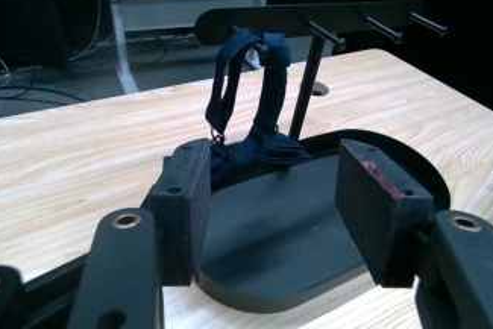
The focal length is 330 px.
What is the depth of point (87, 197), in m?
0.34
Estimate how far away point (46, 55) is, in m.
1.45
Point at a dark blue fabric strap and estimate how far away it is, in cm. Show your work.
Position in the image: (267, 147)
Edge pixels: (207, 109), (284, 95)
Size in pixels = √((284 - 207)² + (109 - 95)²) = 78 px
Real size ≈ 5.7 cm
Depth = focal length · real size / size in pixels = 330 · 5.7 / 78 = 24.1 cm
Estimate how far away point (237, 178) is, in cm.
36.8
